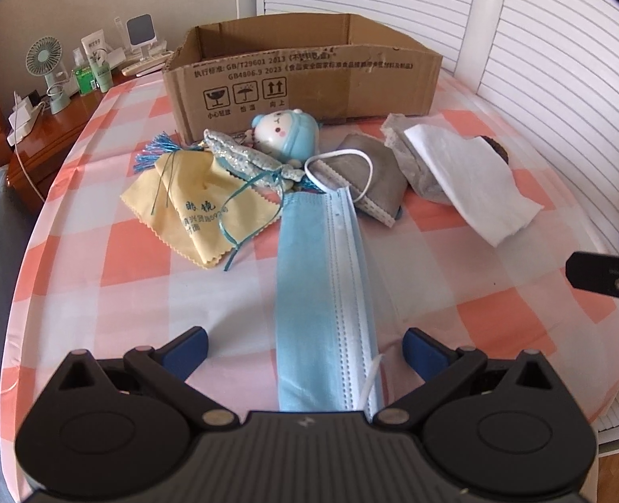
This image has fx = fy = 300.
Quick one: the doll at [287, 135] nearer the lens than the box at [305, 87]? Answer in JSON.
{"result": true}

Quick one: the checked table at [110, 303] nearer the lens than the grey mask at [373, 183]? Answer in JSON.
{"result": true}

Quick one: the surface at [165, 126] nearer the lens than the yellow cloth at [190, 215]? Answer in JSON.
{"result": false}

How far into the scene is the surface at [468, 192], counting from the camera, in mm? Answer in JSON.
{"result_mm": 182}

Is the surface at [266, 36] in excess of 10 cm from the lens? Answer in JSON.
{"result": true}

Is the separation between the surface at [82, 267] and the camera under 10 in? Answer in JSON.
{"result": true}

